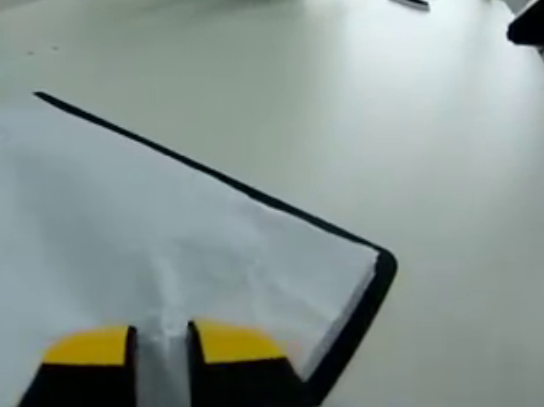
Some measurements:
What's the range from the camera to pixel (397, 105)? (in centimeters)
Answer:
29.6 cm.
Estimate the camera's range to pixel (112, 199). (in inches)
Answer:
About 6.6 in.
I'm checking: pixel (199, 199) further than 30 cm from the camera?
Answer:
no
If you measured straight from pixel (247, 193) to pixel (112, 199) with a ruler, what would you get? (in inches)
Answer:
That's roughly 2.7 in.
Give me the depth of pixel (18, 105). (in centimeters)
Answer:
Close to 24.4 cm.
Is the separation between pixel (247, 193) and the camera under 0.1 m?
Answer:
no
